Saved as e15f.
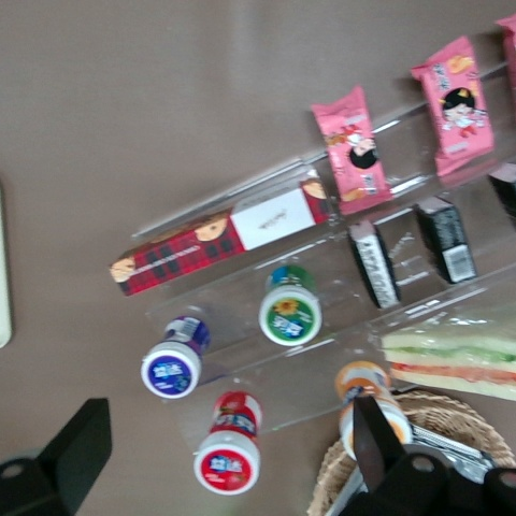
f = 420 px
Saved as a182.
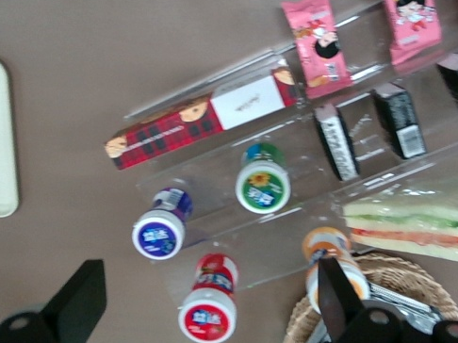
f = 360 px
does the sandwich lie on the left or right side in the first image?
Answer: right
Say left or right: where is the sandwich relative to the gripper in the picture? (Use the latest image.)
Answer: right
